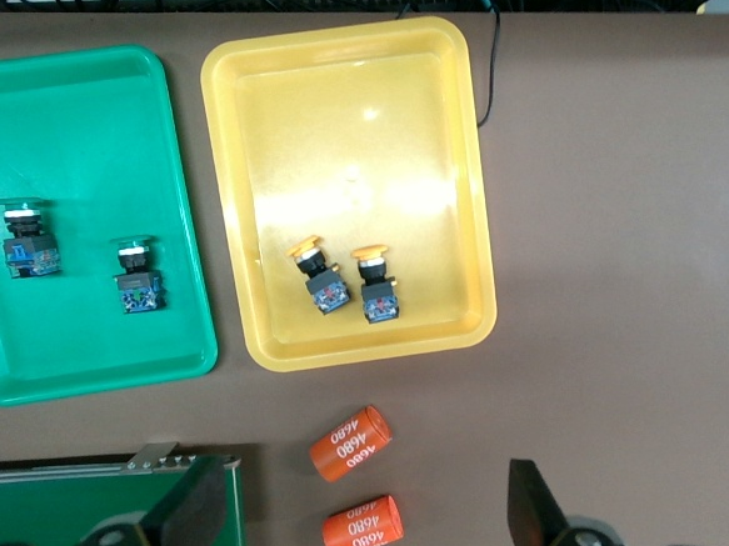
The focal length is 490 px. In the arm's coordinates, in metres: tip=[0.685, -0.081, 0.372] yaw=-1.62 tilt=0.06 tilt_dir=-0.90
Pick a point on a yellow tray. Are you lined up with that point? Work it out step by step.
Yellow tray: at (343, 128)
Spot straight below the gripper: (375, 324)
Error right in the image: about -0.030 m
Error up in the image: about 0.209 m
Image right, in the arm's axes = (cos(yaw), sin(yaw)) = (cos(-1.62), sin(-1.62)) = (-0.049, -0.999)
Image up, in the arm's axes = (-sin(yaw), cos(yaw)) = (0.999, -0.049)
Move = error right * image right + error up * image up = -0.030 * (-0.049, -0.999) + 0.209 * (0.999, -0.049) = (0.210, 0.020) m
New position = tip + move = (0.685, -0.081) + (0.210, 0.020) = (0.895, -0.061) m
Distance to move = sqrt(0.210^2 + 0.020^2) = 0.211 m
Lined up (within 0.02 m)? 0.211 >= 0.02, so no
